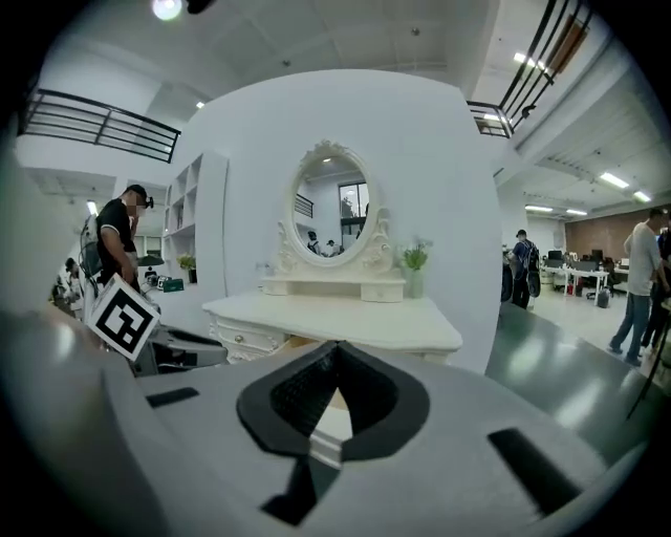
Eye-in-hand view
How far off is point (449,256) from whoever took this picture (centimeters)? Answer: 65.4 cm
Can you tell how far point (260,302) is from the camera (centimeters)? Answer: 67.0 cm
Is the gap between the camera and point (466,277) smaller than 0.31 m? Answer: No
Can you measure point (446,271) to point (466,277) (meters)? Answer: 0.110 m
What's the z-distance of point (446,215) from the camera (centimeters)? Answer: 64.8 cm
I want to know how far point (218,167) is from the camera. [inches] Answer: 41.8 in
